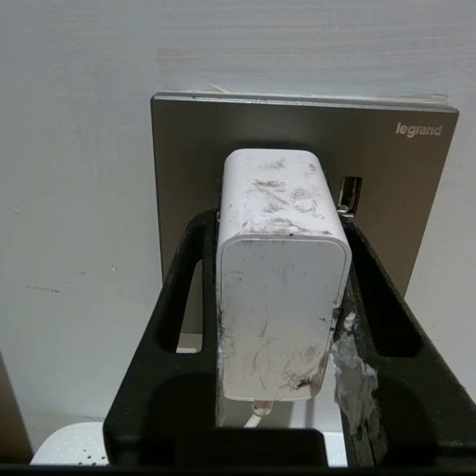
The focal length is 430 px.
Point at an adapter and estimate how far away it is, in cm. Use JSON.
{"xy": [281, 278], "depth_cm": 9.7}
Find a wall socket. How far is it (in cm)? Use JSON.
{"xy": [392, 165], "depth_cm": 13.2}
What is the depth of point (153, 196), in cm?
15.4
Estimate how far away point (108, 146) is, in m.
0.146
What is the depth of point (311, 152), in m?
0.124
